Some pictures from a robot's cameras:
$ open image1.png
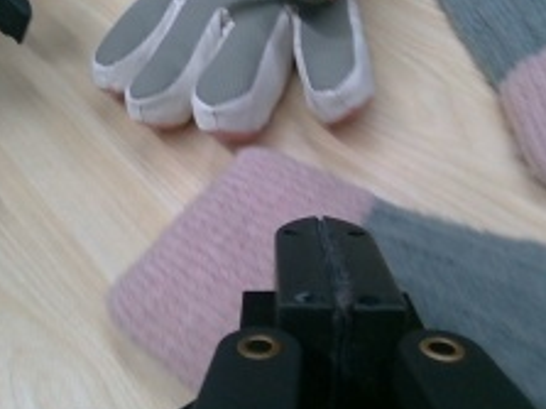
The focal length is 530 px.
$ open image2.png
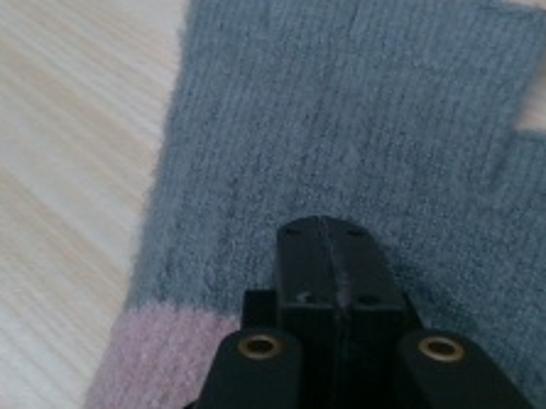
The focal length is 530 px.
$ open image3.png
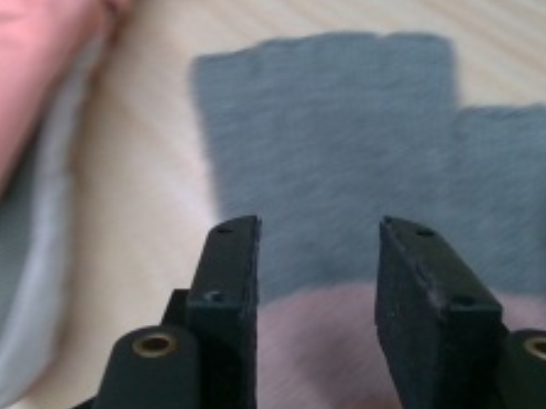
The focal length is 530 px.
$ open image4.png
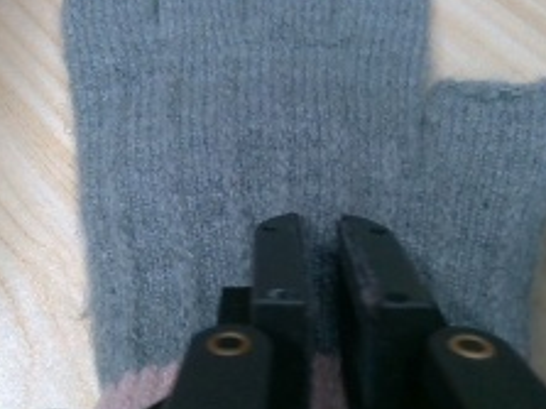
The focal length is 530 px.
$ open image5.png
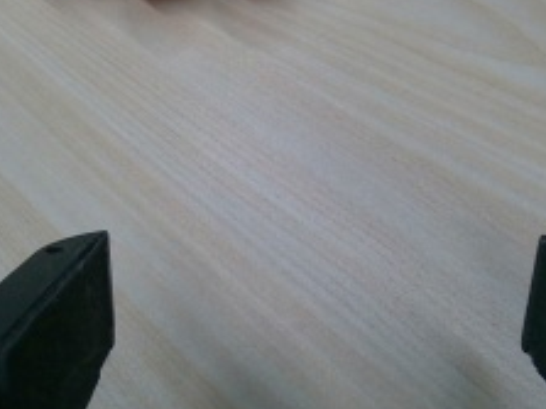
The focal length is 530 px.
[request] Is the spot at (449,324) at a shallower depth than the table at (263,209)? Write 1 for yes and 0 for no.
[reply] 1
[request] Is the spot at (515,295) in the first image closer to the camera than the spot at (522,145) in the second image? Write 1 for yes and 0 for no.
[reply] 0
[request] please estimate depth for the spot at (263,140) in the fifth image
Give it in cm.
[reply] 15.5 cm
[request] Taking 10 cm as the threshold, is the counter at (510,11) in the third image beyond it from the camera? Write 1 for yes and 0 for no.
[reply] 1
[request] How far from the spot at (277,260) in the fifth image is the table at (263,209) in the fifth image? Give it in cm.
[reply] 1.6 cm
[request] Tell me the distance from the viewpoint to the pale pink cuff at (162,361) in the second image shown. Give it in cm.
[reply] 9.4 cm
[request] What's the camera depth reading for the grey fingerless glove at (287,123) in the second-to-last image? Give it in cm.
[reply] 11.2 cm
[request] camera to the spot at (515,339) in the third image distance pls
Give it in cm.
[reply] 6.9 cm
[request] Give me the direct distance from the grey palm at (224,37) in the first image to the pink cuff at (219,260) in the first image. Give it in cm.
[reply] 10.0 cm
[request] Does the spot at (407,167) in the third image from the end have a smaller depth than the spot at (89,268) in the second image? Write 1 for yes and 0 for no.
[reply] 0
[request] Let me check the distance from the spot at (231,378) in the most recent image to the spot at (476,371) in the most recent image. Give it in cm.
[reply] 5.5 cm
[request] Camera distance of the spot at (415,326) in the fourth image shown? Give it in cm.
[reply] 7.1 cm
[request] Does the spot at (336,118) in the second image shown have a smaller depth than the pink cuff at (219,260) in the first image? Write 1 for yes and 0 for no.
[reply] 1
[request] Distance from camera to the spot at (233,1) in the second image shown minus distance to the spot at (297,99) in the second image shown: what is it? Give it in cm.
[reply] 2.5 cm
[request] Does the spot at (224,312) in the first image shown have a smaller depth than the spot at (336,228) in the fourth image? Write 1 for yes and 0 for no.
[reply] 0
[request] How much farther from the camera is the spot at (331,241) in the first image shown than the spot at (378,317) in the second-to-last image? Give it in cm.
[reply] 2.5 cm
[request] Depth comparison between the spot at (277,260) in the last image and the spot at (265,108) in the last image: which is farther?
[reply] The spot at (265,108) in the last image
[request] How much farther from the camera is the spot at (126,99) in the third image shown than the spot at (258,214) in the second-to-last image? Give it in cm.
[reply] 9.6 cm
